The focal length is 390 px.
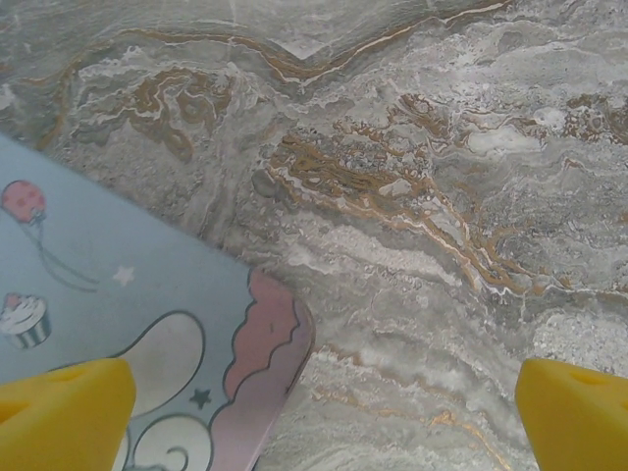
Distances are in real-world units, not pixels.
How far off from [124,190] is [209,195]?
0.04 m

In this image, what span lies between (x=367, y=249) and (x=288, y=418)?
89mm

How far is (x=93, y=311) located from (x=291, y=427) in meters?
0.11

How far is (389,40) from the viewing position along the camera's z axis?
0.668ft

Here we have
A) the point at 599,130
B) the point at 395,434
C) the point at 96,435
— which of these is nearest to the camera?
the point at 96,435

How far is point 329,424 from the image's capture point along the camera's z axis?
181 mm

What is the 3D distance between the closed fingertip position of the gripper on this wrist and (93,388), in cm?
4.9

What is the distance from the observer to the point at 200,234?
0.19m

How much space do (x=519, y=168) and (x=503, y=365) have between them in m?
0.10

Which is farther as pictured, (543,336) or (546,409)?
(543,336)

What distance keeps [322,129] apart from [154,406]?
155 millimetres

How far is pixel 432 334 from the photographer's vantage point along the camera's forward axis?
0.618 feet

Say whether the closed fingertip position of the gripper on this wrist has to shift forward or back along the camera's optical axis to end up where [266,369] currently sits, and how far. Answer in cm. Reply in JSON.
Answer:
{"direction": "forward", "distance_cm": 8.9}

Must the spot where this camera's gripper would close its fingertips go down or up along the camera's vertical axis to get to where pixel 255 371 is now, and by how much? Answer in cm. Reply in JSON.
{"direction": "down", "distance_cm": 3.0}

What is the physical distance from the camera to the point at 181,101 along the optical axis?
194 millimetres

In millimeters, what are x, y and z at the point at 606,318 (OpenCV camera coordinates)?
(150, 42, 194)

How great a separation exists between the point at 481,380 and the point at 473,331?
24mm

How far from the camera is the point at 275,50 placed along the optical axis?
0.655ft

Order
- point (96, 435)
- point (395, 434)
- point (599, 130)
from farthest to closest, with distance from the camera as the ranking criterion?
point (599, 130) > point (395, 434) > point (96, 435)

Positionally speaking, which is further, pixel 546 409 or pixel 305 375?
pixel 305 375

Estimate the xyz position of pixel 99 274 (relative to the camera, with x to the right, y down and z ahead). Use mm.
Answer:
(-101, 18, 182)

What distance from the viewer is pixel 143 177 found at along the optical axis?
189 mm

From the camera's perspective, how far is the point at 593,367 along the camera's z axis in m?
0.19

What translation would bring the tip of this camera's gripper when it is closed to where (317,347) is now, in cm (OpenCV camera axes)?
(0.1, 1.9, 9.2)

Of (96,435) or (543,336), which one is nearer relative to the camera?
(96,435)

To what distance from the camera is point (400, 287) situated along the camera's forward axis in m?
0.19

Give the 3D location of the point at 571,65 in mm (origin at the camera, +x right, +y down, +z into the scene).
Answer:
(142, -93, 208)
